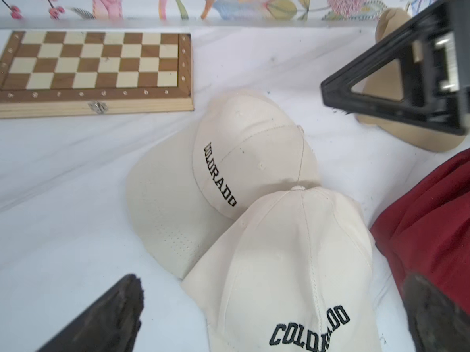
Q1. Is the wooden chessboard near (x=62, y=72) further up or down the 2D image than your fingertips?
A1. up

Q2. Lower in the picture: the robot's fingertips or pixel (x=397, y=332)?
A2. pixel (x=397, y=332)

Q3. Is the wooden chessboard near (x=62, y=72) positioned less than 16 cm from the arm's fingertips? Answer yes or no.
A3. no

